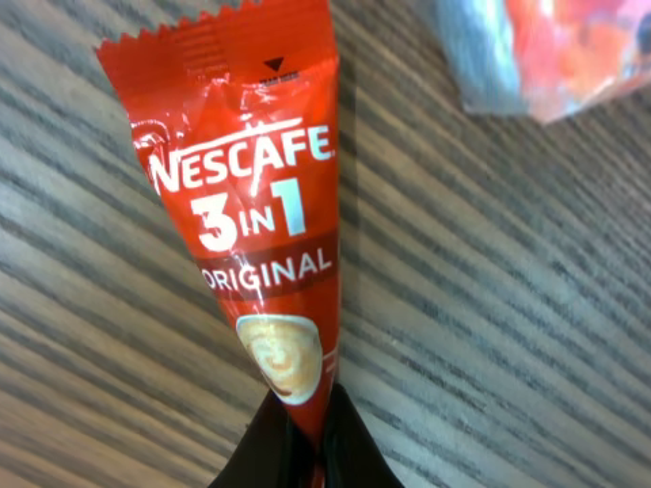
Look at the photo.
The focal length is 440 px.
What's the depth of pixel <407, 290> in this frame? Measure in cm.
The camera is 8.9 cm from pixel <407, 290>.
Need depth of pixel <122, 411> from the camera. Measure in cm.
It's 9.8 cm away.
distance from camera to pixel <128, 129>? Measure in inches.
Pixel <128, 129> sits about 3.0 in away.
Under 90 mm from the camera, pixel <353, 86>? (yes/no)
Yes.
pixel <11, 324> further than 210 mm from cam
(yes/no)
No.
